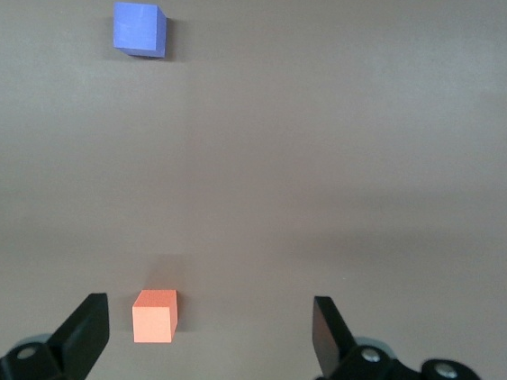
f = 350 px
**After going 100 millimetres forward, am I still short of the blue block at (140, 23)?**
yes

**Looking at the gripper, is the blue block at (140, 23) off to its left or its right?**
left

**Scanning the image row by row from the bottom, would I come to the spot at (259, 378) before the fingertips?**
yes

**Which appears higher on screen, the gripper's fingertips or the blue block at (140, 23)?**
the blue block at (140, 23)

